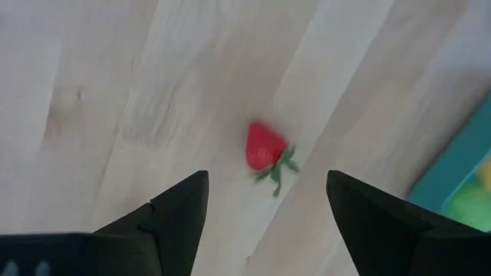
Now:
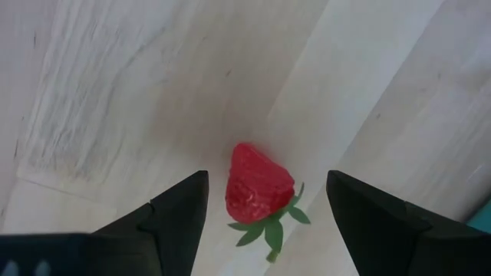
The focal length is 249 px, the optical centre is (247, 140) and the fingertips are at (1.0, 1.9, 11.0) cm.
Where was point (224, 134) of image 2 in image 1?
[244, 110]
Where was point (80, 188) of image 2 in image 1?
[152, 151]
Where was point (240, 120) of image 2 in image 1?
[254, 102]
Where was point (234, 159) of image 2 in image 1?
[250, 131]
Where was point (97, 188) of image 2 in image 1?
[163, 151]
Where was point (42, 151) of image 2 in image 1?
[131, 127]
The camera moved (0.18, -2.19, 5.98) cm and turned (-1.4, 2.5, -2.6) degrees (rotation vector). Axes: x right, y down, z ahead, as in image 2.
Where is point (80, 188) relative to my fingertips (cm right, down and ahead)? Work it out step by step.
In image 1: (152, 151)
Lens distortion: small
With the camera's turn undone = (152, 151) rotated by (1.4, -2.5, 2.6) degrees = (139, 140)
Disparity in x = 139 - 80 = 59 px
Pixels from centre = 139 - 247 = -108 px
Depth = (focal length * move right - pixels from centre * move ahead) / disparity = (249 * 0.18 - (-108) * 5.98) / 59 = (44.82 - (-645.84)) / 59 = 690.66 / 59 = 11.7 cm
Right of the camera ≈ -8.0 cm
Down from the camera ≈ 2.3 cm
Offset = (right, down, depth) - fingertips = (-8.0, 2.3, 11.7) - (1.0, 1.9, 11.0) = (-9.0, 0.4, 0.7) cm
Would closing now pinch that exact spot? no
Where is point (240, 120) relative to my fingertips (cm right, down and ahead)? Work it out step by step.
In image 1: (254, 102)
Lens distortion: small
With the camera's turn undone = (254, 102) rotated by (1.4, -2.5, 2.6) degrees = (245, 96)
Disparity in y = 96 - 120 = -24 px
Pixels from centre = 96 - 140 = -44 px
Depth = (focal length * move down - pixels from centre * move ahead) / disparity = (249 * (-2.19) - (-44) * 5.98) / (-24) = (-545.31 - (-263.12)) / (-24) = -282.19 / (-24) = 11.8 cm
Right of the camera = (x - centre x) * depth / focal length = (240 - 247) * 11.8 / 249 = -0.3 cm
Down from the camera = (y - centre y) * depth / focal length = (120 - 140) * 11.8 / 249 = -0.9 cm
Offset = (right, down, depth) - fingertips = (-0.3, -0.9, 11.8) - (1.0, 1.9, 11.0) = (-1.3, -2.8, 0.8) cm
Would closing now pinch that exact spot? no
